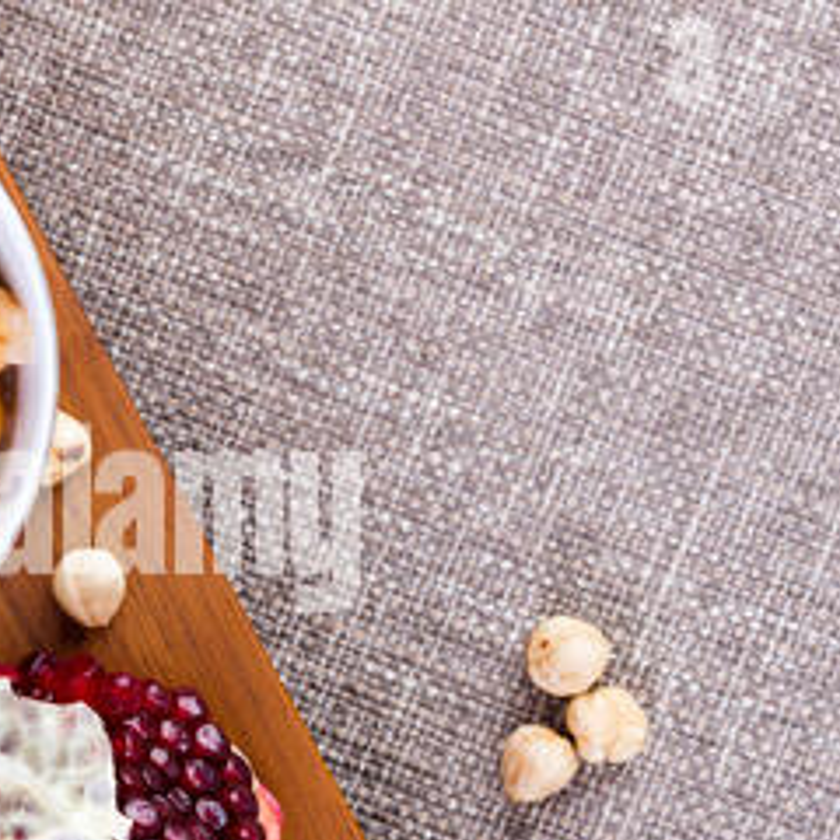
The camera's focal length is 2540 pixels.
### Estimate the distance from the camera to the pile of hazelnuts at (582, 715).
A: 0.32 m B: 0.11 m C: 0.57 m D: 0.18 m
C

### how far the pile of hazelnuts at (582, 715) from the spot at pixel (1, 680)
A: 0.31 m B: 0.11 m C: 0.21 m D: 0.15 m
D

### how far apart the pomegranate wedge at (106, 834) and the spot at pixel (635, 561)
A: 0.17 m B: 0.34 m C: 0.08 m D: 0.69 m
A

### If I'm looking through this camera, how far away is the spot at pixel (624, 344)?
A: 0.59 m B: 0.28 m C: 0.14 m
A

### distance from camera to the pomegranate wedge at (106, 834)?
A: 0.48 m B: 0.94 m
A

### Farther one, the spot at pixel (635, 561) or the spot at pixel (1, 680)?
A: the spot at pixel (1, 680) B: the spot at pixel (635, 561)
B

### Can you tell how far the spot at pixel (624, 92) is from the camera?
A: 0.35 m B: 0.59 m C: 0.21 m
B

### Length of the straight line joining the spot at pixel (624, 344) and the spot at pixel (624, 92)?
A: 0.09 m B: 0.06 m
B

